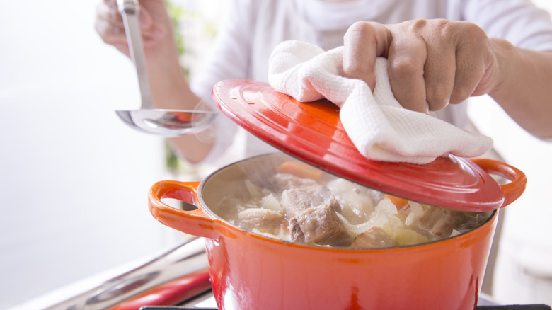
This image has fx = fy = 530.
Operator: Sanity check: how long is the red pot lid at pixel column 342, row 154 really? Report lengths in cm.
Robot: Estimated 20 centimetres.
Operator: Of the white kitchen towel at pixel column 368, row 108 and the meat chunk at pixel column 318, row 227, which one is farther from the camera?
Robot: The farther one is the meat chunk.
